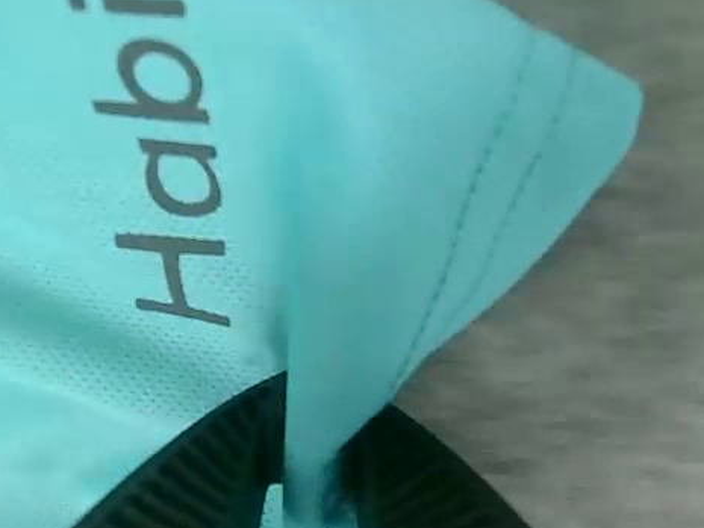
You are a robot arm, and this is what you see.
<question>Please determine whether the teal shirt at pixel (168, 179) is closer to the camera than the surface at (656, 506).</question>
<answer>yes</answer>
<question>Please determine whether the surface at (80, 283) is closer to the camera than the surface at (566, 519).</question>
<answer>yes</answer>
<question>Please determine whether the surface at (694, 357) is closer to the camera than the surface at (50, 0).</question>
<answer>no</answer>
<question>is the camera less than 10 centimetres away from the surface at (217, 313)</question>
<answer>no</answer>
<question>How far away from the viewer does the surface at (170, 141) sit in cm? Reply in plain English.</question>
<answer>It's about 11.8 centimetres away.</answer>
